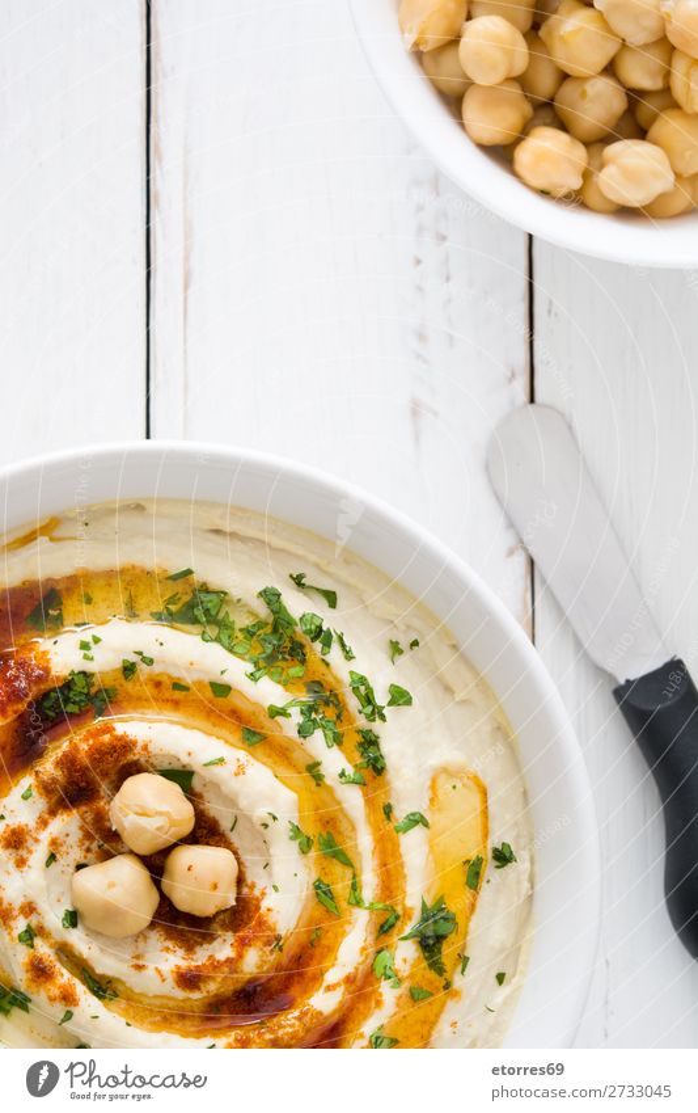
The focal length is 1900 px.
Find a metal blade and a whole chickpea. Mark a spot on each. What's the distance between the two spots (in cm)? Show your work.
Metal blade: pixel (574, 539), depth ≈ 32.1 cm
Whole chickpea: pixel (550, 161), depth ≈ 29.5 cm
Offset in the image plane ≈ 5.9 cm
Depth offset = 32.1 - 29.5 = 2.6 cm
Distance = sqrt(offset in the image plane^2 + depth offset^2) = sqrt(5.9^2 + 2.6^2) = 6.4 cm
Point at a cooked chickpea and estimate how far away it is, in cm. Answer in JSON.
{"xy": [114, 896], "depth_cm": 28.9}
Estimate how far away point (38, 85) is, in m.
0.329
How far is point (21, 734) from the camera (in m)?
0.295
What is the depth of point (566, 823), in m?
0.294
